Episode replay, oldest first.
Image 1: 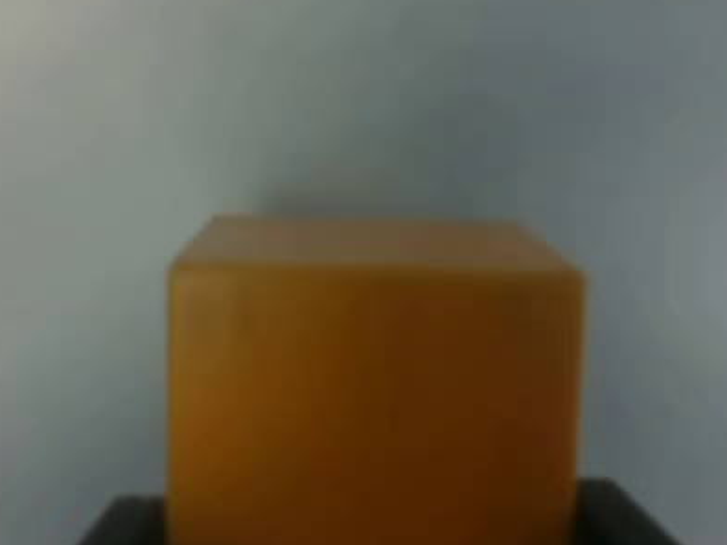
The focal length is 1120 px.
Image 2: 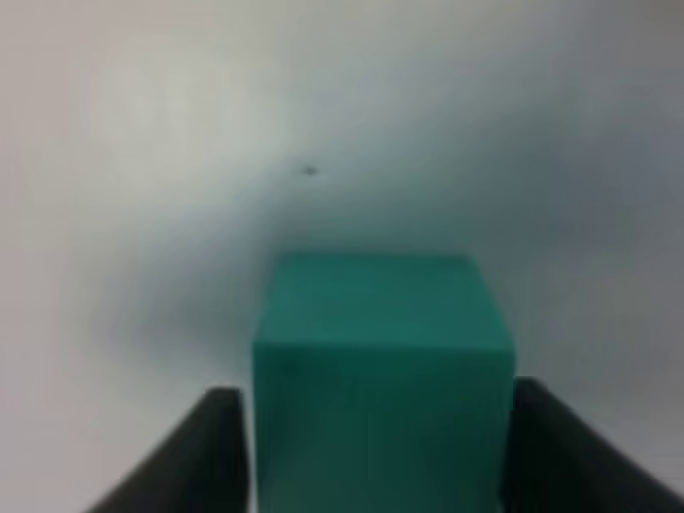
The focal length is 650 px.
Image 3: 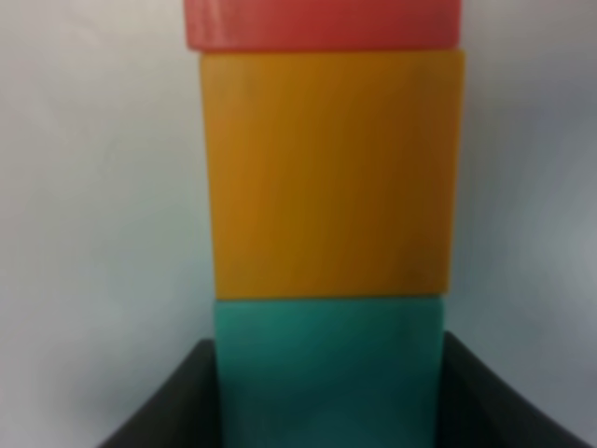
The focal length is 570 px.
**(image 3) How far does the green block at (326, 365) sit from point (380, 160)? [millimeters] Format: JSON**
{"result_mm": 43}

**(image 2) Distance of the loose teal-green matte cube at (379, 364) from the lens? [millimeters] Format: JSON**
{"result_mm": 103}

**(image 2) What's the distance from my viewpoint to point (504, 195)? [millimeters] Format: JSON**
{"result_mm": 121}

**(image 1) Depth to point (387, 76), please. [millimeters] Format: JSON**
{"result_mm": 166}

